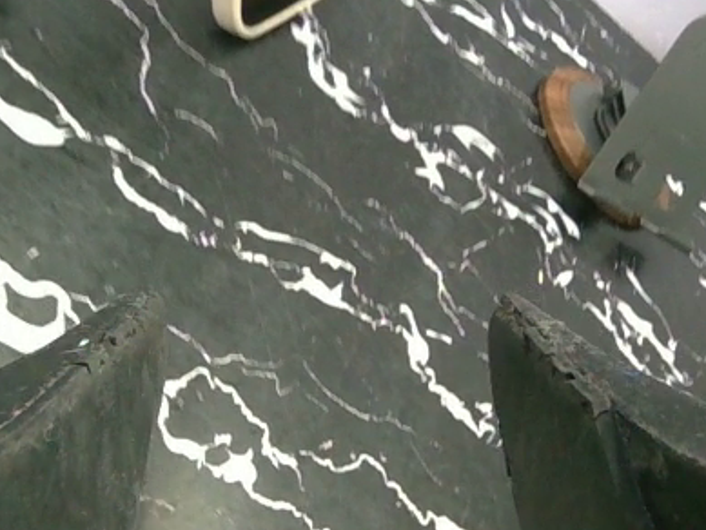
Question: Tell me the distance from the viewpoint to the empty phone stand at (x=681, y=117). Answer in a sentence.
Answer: It's roughly 36.4cm from the lens.

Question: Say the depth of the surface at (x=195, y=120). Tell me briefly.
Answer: Estimated at 24.6cm.

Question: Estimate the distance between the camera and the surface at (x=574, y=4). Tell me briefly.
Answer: About 48.0cm.

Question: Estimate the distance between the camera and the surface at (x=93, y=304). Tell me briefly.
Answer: Around 19.8cm.

